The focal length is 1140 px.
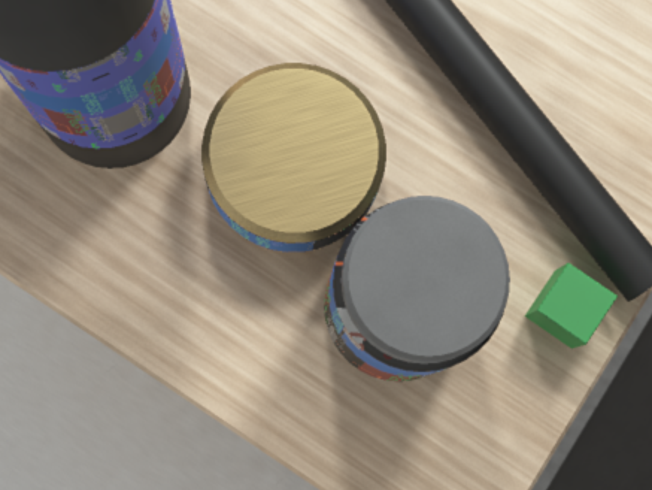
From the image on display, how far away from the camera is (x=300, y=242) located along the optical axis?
0.514m

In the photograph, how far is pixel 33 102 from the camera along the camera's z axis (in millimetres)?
450

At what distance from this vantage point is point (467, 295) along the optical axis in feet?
1.416

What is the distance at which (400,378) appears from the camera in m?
0.505

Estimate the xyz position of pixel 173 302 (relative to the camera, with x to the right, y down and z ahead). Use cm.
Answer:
(-7.2, 2.7, 53.8)

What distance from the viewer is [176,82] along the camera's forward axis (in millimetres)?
498

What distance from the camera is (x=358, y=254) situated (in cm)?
43.2

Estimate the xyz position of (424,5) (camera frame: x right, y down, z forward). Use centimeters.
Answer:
(4.7, -11.4, 54.1)

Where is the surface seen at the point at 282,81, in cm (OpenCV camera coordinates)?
(-2.0, -7.5, 52.1)

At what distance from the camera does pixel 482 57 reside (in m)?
0.537

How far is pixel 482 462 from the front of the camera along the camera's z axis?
532 millimetres

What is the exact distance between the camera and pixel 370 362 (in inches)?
18.48
